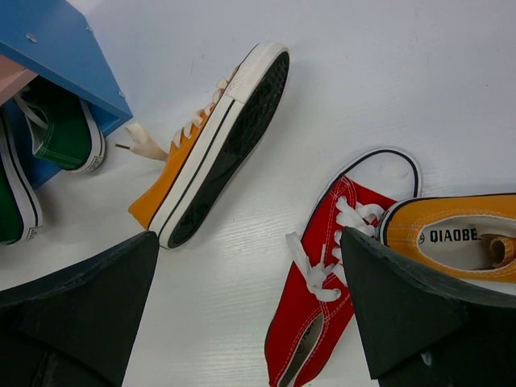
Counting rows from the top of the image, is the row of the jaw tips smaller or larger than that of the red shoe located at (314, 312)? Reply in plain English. The row number is smaller for the jaw tips.
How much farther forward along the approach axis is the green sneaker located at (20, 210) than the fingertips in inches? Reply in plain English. Depth-wise, along the approach, the green sneaker located at (20, 210) lies in front of the fingers by 5.8 inches.
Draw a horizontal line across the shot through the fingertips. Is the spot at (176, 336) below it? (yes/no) Yes.
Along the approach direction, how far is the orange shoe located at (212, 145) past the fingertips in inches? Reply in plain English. Measured along the approach axis, the fingertips are short of the orange shoe located at (212, 145) by 5.9 inches.
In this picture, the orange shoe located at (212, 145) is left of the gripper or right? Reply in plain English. The side of the gripper that the orange shoe located at (212, 145) is on is the left.
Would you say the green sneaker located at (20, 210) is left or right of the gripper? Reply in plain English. The green sneaker located at (20, 210) is positioned to the gripper's left.
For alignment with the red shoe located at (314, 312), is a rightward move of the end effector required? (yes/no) yes
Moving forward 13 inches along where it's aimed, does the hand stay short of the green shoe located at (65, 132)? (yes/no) no
